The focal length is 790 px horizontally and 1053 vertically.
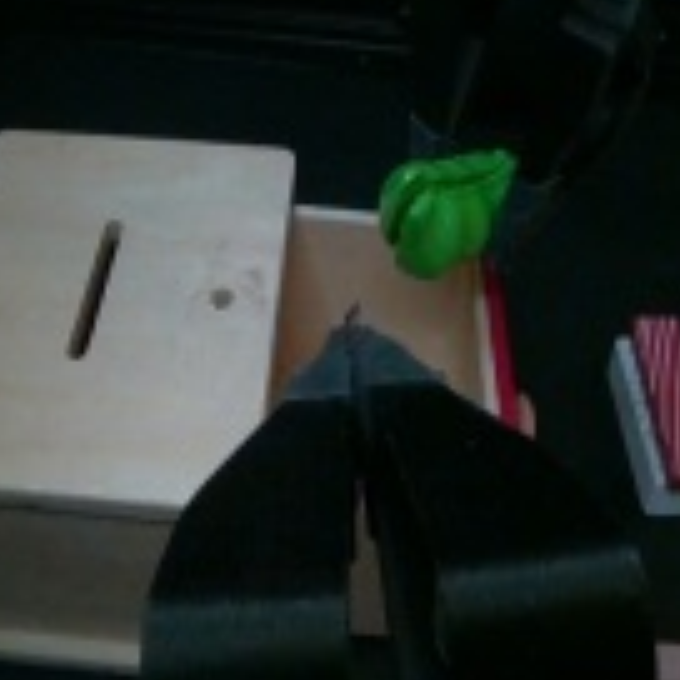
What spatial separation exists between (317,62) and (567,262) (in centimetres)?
22.9

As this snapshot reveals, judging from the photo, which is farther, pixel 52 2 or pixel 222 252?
pixel 52 2

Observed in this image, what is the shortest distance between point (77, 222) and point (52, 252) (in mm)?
16

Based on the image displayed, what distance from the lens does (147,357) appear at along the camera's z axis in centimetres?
30.5

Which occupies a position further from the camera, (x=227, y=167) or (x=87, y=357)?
(x=227, y=167)

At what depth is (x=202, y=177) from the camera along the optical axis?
0.356 metres

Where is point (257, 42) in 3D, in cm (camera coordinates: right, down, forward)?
(-6.4, -17.4, 59.7)

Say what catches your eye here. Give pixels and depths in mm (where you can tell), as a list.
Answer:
- pea (452, 212)
- drawer (87, 352): 308 mm

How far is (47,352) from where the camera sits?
1.005 feet

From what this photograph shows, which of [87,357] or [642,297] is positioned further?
[642,297]

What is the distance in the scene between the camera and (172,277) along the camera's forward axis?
12.79 inches

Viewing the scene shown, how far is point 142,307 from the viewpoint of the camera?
317mm

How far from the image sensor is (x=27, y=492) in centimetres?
27.9

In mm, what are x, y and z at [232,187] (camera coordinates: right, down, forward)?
(-49, -52, 352)

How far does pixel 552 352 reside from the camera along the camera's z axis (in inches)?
17.81

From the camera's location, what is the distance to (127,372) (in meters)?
0.301

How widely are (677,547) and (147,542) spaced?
0.256 m
